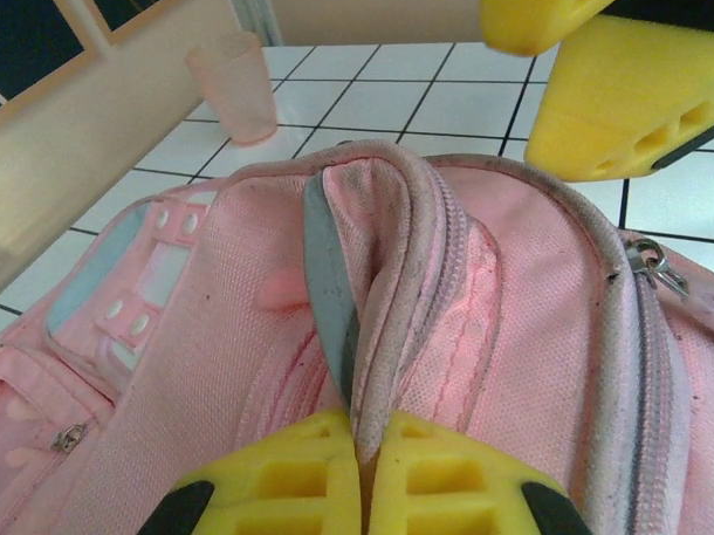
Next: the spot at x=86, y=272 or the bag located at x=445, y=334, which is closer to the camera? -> The bag located at x=445, y=334, it seems.
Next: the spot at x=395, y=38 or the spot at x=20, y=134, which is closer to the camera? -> The spot at x=20, y=134, it seems.
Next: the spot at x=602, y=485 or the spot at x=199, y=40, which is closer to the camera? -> The spot at x=602, y=485, it seems.
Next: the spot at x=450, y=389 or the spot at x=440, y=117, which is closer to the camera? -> The spot at x=450, y=389, it seems.
